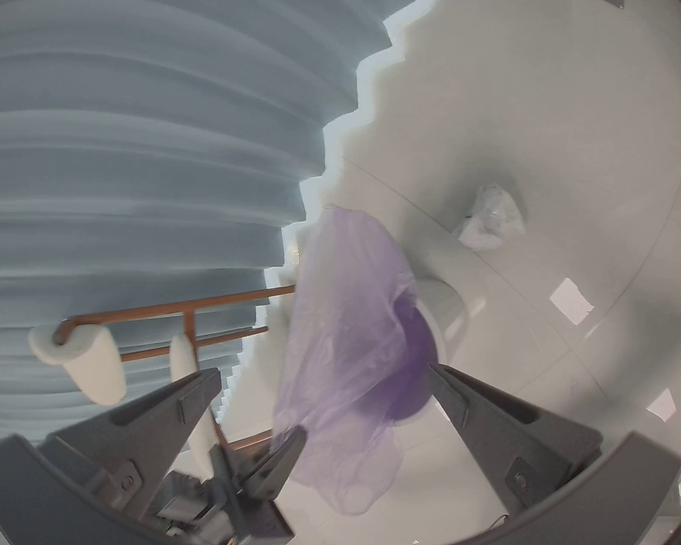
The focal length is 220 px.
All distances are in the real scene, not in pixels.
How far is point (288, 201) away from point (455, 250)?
474 mm

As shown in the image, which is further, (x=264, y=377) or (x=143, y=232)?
(x=264, y=377)

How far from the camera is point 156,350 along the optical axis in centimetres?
61.3

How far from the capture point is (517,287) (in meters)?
0.346

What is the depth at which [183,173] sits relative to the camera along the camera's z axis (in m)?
0.416

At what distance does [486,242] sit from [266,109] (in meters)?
0.555

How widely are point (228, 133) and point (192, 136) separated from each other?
7.8 centimetres

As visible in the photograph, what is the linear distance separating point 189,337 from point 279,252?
0.416 metres

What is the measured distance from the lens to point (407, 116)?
45.8 cm

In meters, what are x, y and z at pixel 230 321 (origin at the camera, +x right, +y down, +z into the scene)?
(-0.459, 0.209, 0.861)

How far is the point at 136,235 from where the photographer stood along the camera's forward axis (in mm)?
437

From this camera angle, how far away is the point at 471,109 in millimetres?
355

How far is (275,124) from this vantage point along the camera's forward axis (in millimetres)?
466

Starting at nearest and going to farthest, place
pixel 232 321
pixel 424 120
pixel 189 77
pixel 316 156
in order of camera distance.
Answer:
pixel 189 77 → pixel 424 120 → pixel 316 156 → pixel 232 321

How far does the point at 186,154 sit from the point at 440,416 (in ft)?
2.812

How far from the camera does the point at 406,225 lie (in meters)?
0.494

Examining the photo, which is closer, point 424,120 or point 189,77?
point 189,77

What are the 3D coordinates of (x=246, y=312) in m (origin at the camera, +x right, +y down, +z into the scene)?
(-0.406, 0.176, 0.915)

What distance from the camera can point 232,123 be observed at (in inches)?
15.31

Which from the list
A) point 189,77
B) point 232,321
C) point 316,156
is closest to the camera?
point 189,77

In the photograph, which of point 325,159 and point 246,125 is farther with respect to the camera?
point 325,159

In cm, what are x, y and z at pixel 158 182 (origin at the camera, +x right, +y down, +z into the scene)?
(-39.9, -19.7, 37.4)

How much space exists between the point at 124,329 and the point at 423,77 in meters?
1.164
